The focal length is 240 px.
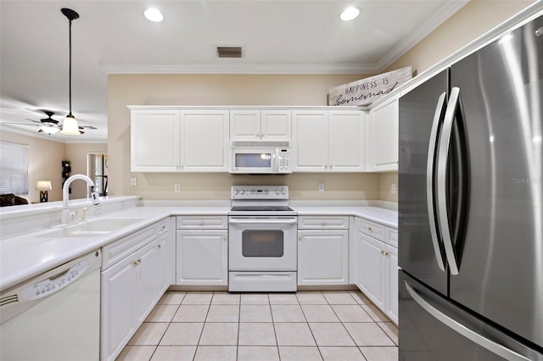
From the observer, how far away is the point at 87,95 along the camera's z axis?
4.36 m

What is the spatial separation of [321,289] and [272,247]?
752 millimetres

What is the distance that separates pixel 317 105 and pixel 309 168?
922 millimetres

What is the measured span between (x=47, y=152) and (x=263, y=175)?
327 inches

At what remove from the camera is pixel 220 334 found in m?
1.95

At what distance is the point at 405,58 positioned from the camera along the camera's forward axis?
2785 mm

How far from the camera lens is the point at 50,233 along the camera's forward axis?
164 centimetres

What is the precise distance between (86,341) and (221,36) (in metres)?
2.73

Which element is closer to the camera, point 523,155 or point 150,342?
point 523,155

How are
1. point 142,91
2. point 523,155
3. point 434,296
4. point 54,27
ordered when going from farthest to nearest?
point 142,91 → point 54,27 → point 434,296 → point 523,155

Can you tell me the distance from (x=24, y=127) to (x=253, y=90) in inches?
288

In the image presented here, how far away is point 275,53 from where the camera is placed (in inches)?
114

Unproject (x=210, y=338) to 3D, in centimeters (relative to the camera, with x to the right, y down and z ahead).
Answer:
(-47, 124, 190)

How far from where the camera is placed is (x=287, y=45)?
2.73 metres

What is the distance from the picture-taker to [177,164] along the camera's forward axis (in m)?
2.96

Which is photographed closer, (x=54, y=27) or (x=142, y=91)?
(x=54, y=27)

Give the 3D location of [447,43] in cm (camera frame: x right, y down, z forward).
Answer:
(159, -124, 219)

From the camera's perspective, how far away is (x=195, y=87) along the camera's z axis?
3.25 m

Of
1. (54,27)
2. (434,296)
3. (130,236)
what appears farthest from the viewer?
(54,27)

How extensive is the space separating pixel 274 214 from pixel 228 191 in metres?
0.88

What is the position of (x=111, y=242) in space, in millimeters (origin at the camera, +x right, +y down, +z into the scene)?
(-969, 378, 1470)

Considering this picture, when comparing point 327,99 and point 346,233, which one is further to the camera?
point 327,99

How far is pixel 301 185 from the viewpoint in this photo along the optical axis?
10.7 feet
